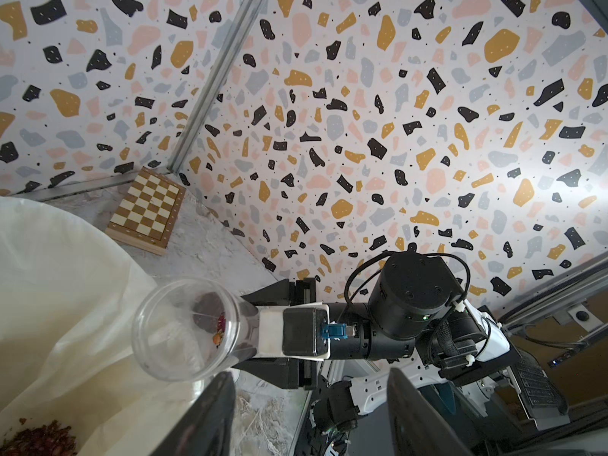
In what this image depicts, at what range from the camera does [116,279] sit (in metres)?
0.251

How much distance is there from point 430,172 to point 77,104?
2.577 ft

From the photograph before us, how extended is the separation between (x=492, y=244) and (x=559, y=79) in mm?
368

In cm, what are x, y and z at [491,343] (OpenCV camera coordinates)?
(31.2, 17.9, 40.8)

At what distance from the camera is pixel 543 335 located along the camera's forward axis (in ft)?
2.220

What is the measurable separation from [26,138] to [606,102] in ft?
3.751

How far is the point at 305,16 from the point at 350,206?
45.4cm

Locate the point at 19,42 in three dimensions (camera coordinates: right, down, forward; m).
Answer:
(-0.402, -0.247, 0.387)

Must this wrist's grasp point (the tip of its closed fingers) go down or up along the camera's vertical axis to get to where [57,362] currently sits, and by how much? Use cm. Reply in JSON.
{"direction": "down", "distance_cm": 9.0}

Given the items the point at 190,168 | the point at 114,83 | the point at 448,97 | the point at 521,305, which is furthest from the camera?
the point at 190,168

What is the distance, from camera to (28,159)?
51.2cm

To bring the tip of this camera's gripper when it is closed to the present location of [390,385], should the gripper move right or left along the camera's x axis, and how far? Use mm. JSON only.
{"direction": "right", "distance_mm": 27}

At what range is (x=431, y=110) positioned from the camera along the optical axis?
629mm

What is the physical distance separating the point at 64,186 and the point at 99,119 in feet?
0.547

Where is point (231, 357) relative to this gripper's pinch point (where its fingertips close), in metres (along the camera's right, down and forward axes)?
(-0.046, 0.019, 0.058)

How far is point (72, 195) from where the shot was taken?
1.916 feet

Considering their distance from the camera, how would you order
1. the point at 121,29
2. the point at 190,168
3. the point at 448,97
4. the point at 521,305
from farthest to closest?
the point at 190,168
the point at 521,305
the point at 448,97
the point at 121,29

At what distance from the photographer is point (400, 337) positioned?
0.240 m

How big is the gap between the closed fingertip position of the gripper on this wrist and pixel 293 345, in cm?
8.9

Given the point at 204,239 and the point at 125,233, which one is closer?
the point at 125,233

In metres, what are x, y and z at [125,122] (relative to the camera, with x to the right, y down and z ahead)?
(-0.416, -0.230, 0.623)

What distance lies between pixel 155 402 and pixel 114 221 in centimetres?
45.7

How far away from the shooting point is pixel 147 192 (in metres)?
0.676

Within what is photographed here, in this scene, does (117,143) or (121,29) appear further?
(117,143)

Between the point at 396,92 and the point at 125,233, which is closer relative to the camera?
the point at 125,233

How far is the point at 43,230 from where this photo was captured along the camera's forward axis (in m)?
0.242

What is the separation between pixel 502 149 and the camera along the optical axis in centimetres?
61.0
